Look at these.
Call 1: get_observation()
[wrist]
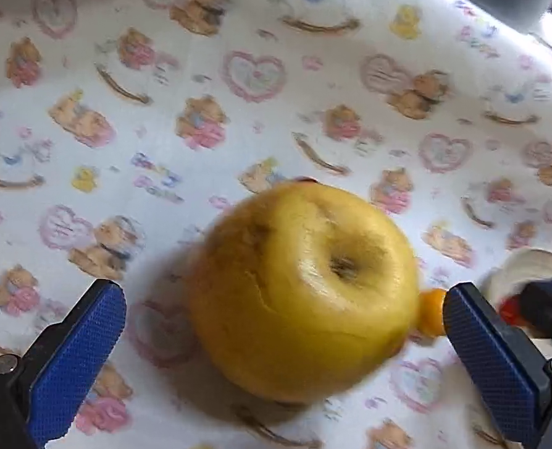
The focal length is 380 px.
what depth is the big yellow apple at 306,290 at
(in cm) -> 11.4cm.
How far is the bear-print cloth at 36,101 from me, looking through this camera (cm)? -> 20.3cm.
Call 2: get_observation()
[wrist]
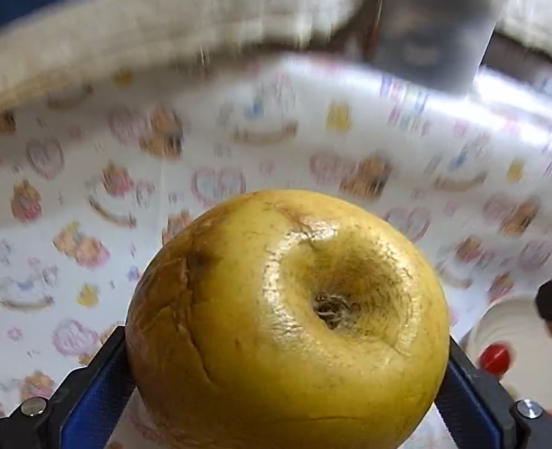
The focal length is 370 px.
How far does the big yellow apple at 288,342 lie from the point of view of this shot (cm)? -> 6.8cm.
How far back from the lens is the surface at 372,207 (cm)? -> 24.3cm.
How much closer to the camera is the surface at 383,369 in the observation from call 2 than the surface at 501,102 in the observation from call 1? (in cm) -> 12.0cm.
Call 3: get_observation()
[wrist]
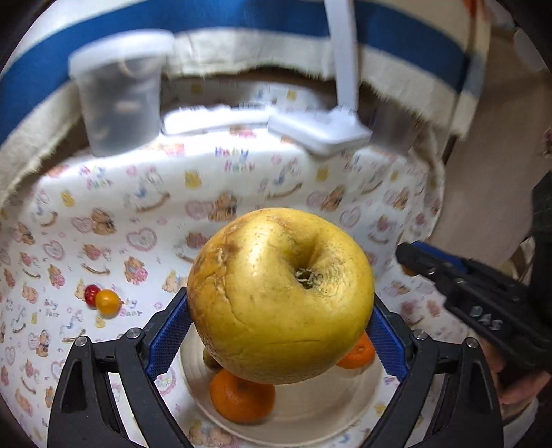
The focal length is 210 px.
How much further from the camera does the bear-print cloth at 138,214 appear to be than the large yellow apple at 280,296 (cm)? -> 10.5cm.
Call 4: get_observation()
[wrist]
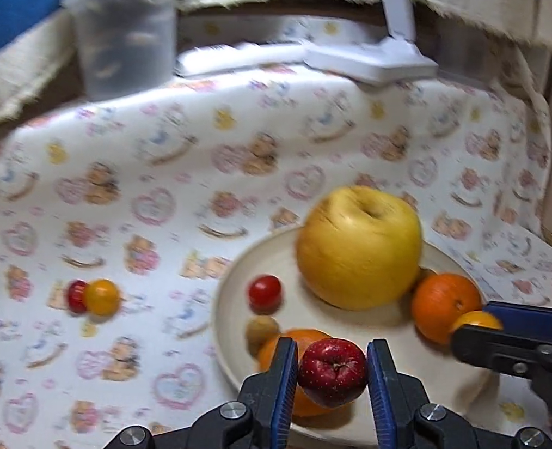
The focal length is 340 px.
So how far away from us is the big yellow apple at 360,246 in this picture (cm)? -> 19.4cm.
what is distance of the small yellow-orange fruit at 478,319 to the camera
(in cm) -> 13.3cm.
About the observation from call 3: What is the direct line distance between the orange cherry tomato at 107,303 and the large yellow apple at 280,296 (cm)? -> 21.0cm.
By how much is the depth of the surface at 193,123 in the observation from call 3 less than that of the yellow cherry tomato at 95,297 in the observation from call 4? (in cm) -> 4.4cm.
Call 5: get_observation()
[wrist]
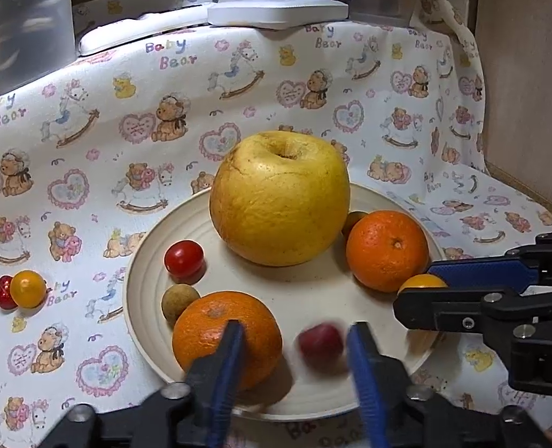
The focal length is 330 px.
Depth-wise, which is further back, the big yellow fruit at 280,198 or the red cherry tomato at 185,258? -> The red cherry tomato.
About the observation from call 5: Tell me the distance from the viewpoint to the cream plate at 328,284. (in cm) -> 20.1cm.
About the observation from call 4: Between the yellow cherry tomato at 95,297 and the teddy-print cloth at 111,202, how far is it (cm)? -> 7.6cm.
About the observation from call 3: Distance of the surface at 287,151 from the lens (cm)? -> 19.3cm.
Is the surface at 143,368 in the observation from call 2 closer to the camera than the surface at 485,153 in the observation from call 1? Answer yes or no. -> Yes.
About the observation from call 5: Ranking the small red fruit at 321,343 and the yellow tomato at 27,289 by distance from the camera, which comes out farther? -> The yellow tomato.
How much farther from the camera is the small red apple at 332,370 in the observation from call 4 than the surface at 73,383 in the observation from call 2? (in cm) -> 3.0cm.
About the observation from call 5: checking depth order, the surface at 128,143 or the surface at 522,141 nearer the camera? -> The surface at 128,143.
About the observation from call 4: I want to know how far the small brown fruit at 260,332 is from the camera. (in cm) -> 19.8cm.
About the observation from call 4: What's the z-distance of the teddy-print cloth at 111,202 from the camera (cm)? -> 25.1cm.
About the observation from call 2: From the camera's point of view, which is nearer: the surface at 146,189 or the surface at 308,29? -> The surface at 308,29.
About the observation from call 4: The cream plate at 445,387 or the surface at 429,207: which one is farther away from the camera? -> The surface at 429,207.
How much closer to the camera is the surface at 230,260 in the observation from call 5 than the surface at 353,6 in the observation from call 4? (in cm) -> 11.0cm.
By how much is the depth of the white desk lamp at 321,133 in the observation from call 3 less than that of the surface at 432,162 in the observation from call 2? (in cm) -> 3.4cm.
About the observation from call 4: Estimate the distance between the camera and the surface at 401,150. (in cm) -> 30.7cm.
